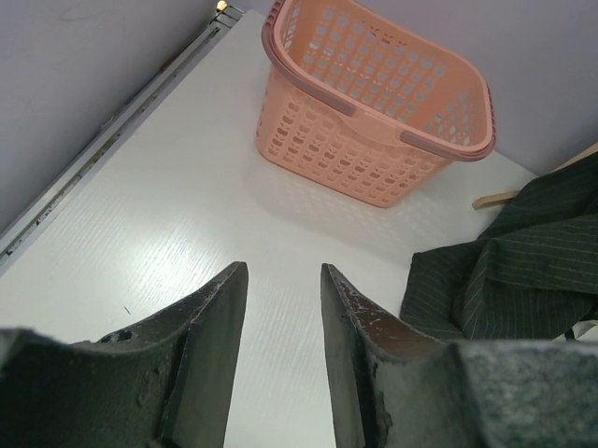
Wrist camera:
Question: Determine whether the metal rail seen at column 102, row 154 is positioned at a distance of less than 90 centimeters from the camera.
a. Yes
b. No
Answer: a

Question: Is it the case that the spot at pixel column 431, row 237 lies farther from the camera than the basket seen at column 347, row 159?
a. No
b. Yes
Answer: b

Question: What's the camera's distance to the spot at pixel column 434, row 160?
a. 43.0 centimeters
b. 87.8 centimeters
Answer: a

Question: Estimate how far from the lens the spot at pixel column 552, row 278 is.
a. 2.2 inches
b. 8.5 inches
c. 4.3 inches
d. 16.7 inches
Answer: d

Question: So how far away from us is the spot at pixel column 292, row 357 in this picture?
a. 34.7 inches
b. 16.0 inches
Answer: b

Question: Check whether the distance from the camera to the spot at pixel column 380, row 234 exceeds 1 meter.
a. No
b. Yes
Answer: a

